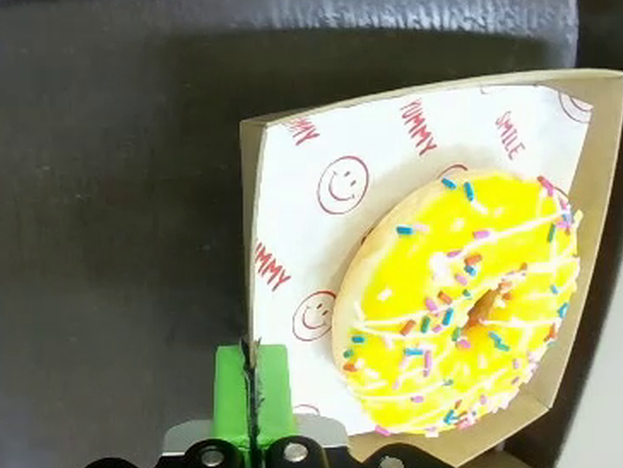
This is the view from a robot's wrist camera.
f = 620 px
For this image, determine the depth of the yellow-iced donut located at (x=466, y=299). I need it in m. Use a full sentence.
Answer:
The yellow-iced donut located at (x=466, y=299) is at a depth of 0.185 m.
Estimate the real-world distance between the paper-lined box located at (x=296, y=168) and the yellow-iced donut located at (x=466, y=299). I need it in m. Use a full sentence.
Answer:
Measured in 3D, the distance from the paper-lined box located at (x=296, y=168) to the yellow-iced donut located at (x=466, y=299) is 0.070 m.
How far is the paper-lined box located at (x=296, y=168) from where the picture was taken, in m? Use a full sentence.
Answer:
The paper-lined box located at (x=296, y=168) has a depth from the camera of 0.153 m.
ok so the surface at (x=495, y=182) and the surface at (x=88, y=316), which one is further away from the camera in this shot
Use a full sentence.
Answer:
Comparing the surface at (x=495, y=182) with the surface at (x=88, y=316), the object at greater depth is the surface at (x=88, y=316).
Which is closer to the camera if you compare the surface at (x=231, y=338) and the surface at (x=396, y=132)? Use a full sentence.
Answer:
In the comparison between the surface at (x=231, y=338) and the surface at (x=396, y=132), the closer to the camera is the surface at (x=396, y=132).
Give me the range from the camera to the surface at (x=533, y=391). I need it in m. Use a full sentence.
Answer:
Measured from the camera, the surface at (x=533, y=391) is 0.242 m away.
